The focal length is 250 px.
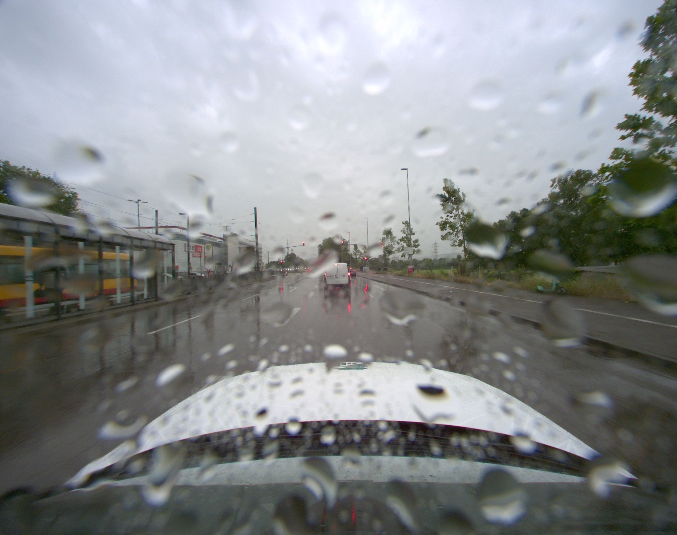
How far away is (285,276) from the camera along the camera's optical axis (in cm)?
4334

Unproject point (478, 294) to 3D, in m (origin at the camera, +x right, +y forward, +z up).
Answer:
(6.05, 11.29, -1.25)

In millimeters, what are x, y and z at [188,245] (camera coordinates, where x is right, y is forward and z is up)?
(-8872, 14502, 1149)

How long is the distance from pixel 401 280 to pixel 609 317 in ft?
53.8

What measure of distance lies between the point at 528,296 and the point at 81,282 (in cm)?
1557

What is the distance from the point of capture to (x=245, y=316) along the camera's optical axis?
26.0 ft

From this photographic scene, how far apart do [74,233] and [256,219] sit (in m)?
23.4

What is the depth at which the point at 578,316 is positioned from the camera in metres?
6.26

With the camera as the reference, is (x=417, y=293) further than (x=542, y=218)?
No

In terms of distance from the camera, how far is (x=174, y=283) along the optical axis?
12.9 metres

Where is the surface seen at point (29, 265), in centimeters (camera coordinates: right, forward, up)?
(-818, 661, 2)

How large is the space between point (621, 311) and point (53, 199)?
5588 centimetres

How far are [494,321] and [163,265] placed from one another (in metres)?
13.7

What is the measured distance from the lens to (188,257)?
14.5m

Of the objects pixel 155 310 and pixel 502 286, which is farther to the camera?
pixel 502 286

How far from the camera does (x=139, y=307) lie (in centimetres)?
961

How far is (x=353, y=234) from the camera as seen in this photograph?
1994 inches

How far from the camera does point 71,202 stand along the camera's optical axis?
36.3 metres

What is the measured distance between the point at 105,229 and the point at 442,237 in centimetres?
1942

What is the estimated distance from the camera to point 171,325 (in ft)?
22.4

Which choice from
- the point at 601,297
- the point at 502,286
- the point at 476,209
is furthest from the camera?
the point at 476,209

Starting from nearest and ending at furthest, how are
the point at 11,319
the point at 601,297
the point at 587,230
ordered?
the point at 11,319, the point at 601,297, the point at 587,230

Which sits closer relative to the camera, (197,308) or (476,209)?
(197,308)
